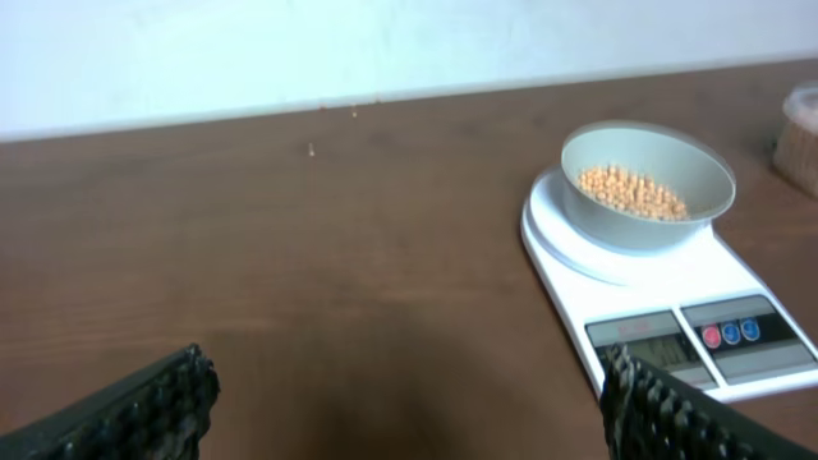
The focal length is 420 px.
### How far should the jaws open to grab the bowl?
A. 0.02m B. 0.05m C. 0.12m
C.

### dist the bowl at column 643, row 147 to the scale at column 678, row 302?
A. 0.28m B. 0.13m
B.

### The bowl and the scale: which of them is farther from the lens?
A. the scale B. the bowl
B.

